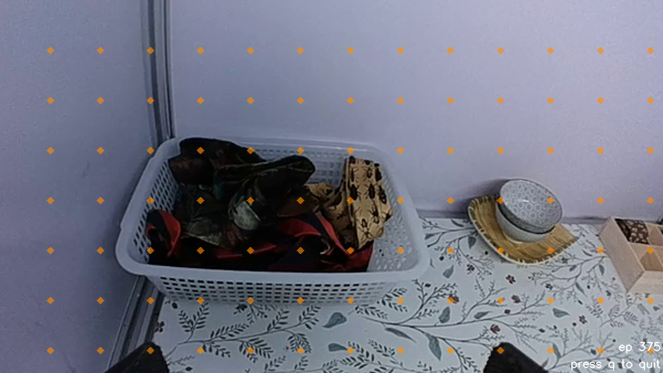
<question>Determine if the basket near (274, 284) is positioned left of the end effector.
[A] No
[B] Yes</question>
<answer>[B]</answer>
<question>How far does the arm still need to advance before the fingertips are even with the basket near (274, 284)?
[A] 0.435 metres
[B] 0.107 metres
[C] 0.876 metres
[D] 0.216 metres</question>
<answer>[D]</answer>
